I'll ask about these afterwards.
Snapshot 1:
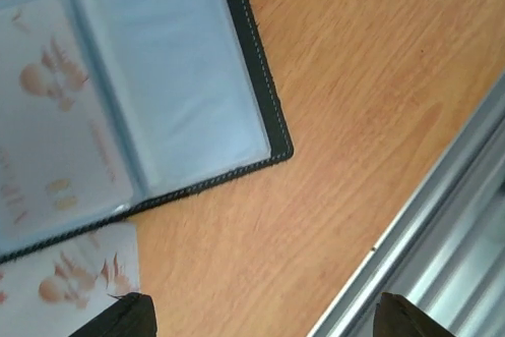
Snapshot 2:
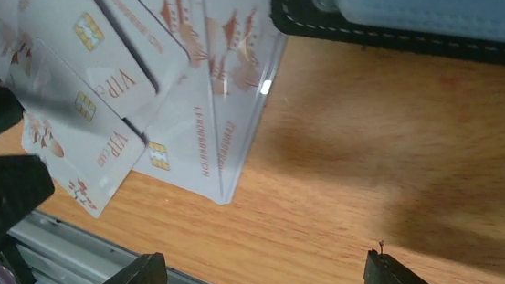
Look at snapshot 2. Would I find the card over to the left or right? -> Left.
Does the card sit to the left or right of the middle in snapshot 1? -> Left.
